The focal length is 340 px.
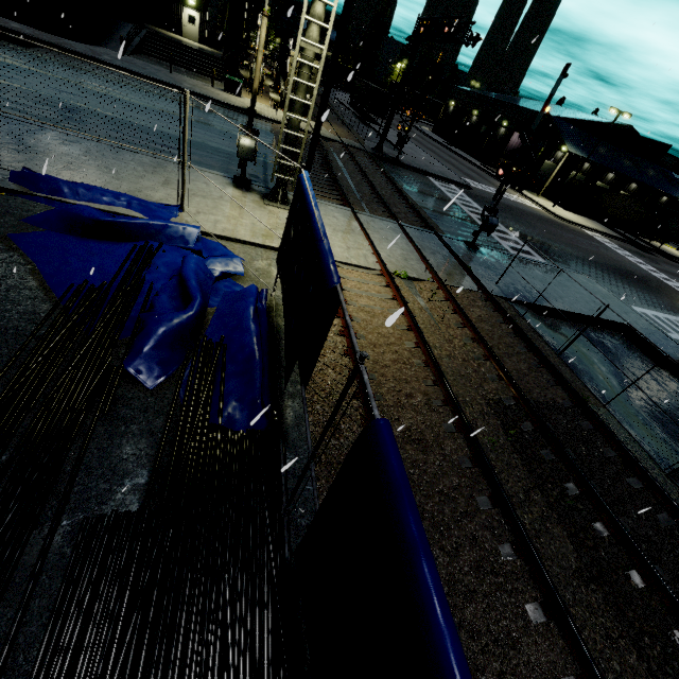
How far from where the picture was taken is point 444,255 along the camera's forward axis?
14.8 meters

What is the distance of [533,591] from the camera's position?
16.2ft

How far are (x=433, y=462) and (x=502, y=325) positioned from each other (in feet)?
23.1

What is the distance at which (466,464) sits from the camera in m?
6.32

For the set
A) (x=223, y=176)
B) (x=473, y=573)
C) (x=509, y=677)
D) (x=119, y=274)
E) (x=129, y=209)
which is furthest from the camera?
(x=223, y=176)

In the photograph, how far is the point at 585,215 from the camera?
49719mm

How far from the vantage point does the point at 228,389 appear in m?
5.96

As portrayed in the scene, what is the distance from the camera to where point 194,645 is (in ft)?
11.2

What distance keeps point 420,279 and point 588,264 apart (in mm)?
18971

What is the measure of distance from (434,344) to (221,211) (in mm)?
7935

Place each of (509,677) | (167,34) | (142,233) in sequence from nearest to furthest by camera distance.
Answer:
(509,677), (142,233), (167,34)

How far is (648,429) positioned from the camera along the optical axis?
33.8 ft

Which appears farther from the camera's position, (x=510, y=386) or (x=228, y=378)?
(x=510, y=386)

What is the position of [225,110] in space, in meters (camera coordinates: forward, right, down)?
(23.66, -7.95, -15.93)

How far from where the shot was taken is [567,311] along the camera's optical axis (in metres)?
14.6

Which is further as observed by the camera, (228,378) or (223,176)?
(223,176)

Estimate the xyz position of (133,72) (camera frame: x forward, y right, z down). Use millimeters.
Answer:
(22562, -13714, -17733)

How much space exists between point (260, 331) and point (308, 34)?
30.4 ft

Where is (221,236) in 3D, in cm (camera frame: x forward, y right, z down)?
(992, -346, -302)

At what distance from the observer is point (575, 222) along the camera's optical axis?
36094mm

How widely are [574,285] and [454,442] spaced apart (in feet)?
51.6

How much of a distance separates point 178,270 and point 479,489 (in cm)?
781
